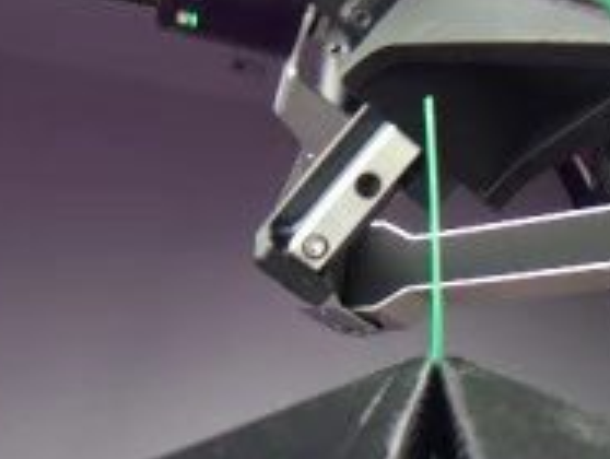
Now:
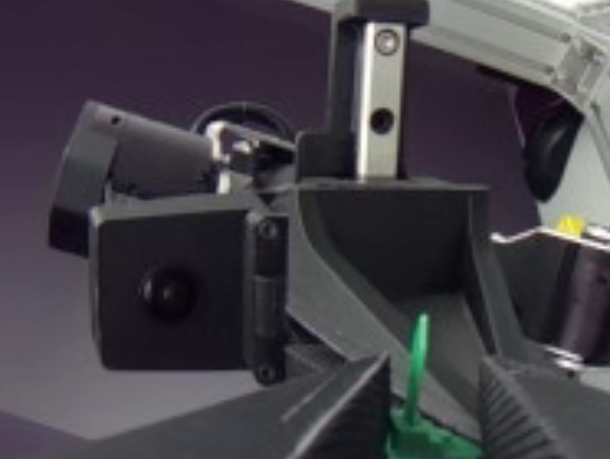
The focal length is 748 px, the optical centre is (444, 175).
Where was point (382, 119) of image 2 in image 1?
moved
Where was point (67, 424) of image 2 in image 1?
out of view
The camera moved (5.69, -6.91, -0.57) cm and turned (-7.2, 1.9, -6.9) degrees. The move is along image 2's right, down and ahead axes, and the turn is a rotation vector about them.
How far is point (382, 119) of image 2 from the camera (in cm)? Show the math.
Same point in image 1: it moved, so can't triangulate
Estimated depth ≈ 18.7 cm
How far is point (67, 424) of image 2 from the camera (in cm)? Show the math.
Same point in image 1: out of view, so can't triangulate
Estimated depth ≈ 122.3 cm
